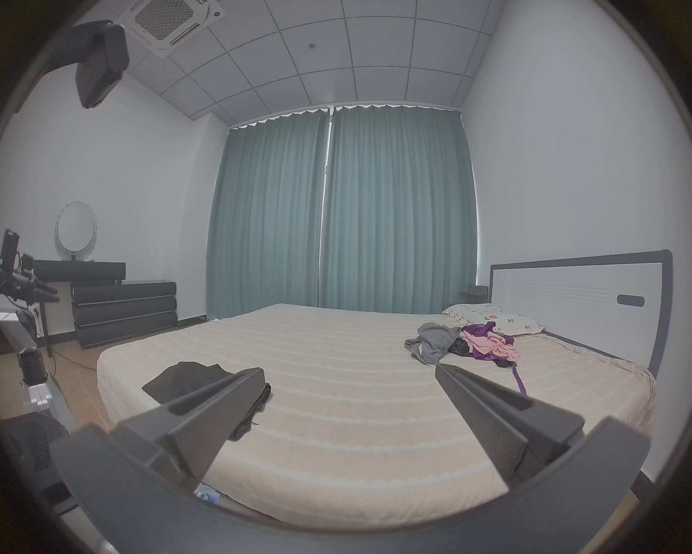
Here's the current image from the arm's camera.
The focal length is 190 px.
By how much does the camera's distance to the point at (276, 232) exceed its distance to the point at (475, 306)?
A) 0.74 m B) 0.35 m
A
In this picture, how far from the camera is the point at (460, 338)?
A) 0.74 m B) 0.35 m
A
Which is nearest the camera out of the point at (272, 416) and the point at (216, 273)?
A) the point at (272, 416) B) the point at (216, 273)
A
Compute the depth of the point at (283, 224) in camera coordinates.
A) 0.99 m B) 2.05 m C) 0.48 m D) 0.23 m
B
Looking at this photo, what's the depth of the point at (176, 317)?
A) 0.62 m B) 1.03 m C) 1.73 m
C
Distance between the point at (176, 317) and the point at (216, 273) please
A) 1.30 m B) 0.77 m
B
